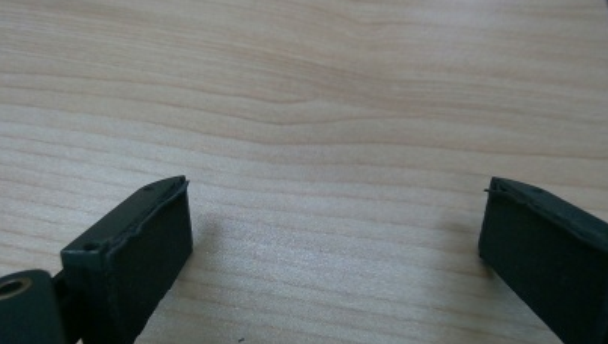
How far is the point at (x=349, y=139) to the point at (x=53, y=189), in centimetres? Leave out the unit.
10
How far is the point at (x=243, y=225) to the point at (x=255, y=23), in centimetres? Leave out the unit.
9
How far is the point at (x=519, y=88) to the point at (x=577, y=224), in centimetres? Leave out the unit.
9
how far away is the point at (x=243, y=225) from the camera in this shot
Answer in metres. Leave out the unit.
0.11
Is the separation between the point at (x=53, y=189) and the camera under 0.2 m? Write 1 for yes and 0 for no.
1
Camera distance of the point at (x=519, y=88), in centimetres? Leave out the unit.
13
